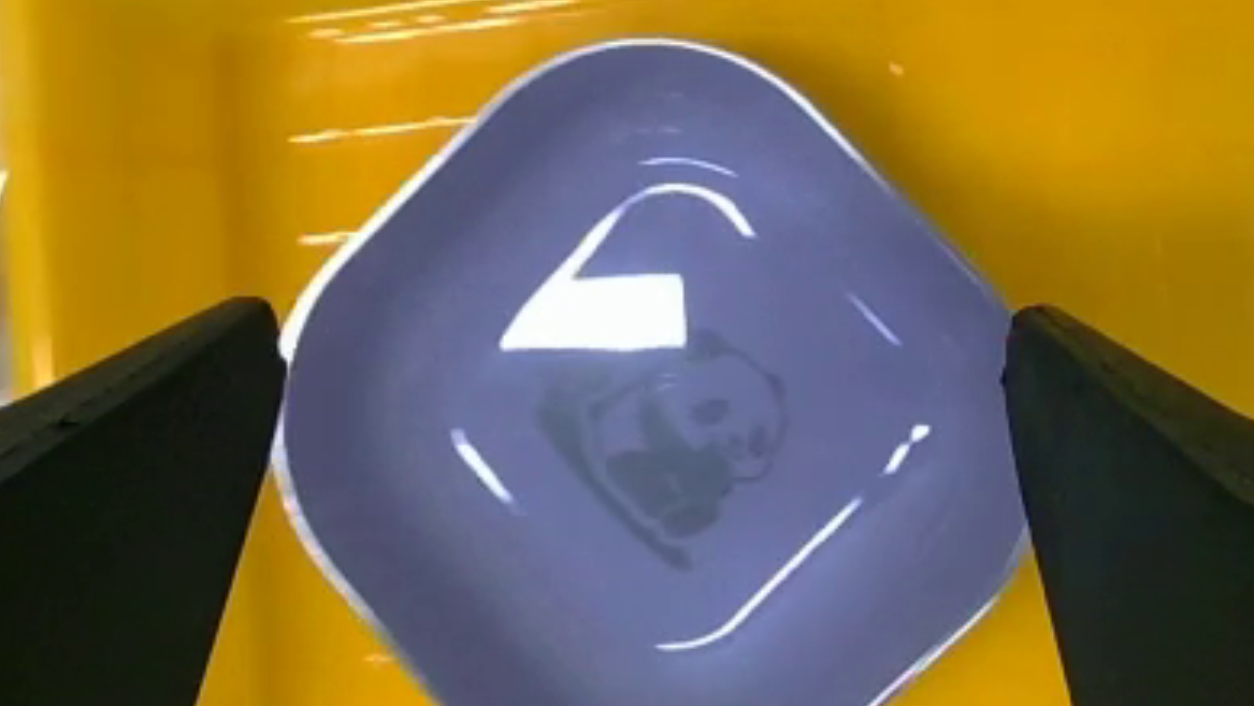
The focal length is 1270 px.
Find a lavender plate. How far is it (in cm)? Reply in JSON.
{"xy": [646, 430], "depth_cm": 29.0}
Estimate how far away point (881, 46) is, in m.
0.29
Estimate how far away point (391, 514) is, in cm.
27.7
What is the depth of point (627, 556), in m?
0.29
